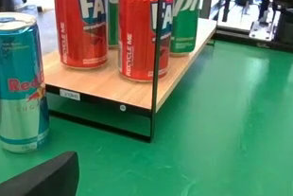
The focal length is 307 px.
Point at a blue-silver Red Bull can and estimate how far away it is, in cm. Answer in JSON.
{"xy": [18, 81], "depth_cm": 28.7}
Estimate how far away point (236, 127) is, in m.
0.415
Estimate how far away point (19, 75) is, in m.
0.285
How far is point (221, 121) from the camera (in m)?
0.427
